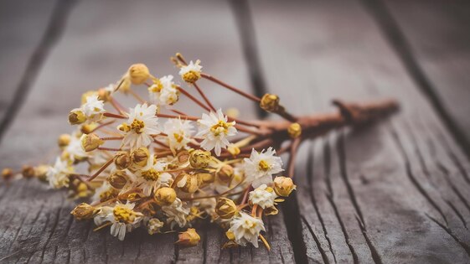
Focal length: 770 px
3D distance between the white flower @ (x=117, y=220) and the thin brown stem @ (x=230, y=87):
3.9 cm.
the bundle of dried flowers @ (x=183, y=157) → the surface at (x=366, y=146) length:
7.6 cm.
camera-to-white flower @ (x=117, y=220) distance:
15.8 cm.
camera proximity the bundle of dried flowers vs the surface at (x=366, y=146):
The bundle of dried flowers.
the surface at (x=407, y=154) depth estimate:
21.4 cm.
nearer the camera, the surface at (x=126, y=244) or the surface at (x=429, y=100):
The surface at (x=126, y=244).
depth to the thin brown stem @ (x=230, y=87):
17.1 cm.
